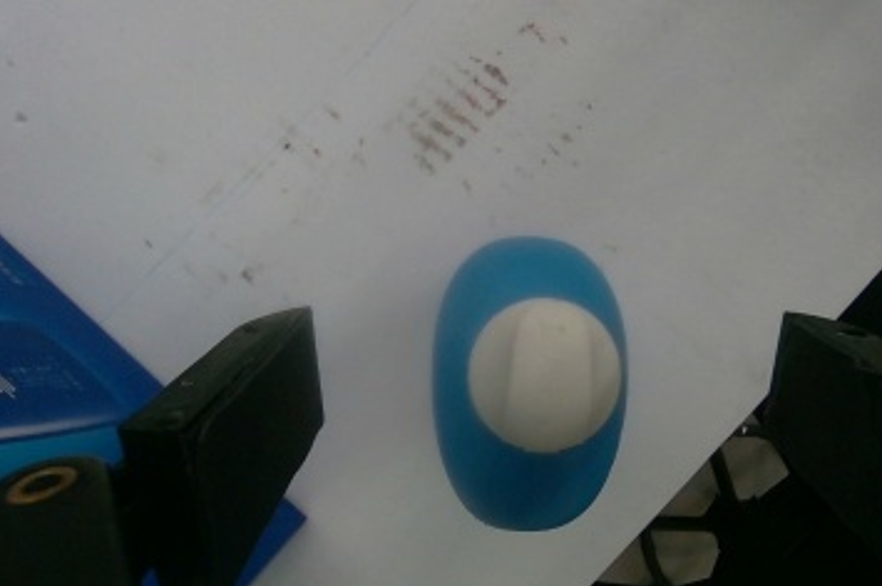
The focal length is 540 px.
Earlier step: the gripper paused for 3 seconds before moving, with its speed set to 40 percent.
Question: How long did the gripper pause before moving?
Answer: 3 seconds

Question: how wide would u say the single white cap near (545,373) is
Reply in plain English.
Answer: Around 31 mm, I'd say.

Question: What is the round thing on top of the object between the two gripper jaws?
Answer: A white cap with a raised ridge

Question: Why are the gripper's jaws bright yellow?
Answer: They aren't yellow; they're black.

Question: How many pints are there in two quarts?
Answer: There are four pints in two quarts.

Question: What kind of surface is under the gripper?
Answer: It is a flat, whitish surface with some dark and reddish-brown smudges.

